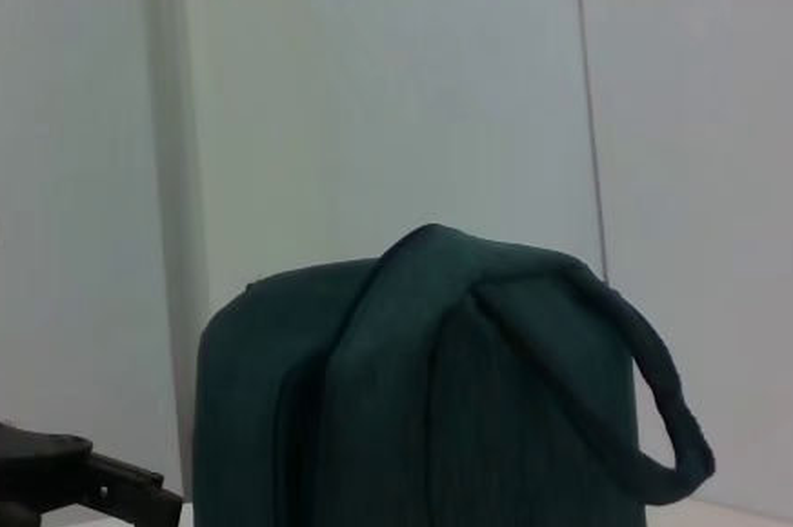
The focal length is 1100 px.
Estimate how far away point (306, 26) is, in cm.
109.9
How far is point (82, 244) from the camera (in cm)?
140.9
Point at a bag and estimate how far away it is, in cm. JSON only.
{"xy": [415, 420], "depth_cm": 37.6}
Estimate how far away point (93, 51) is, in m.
1.431
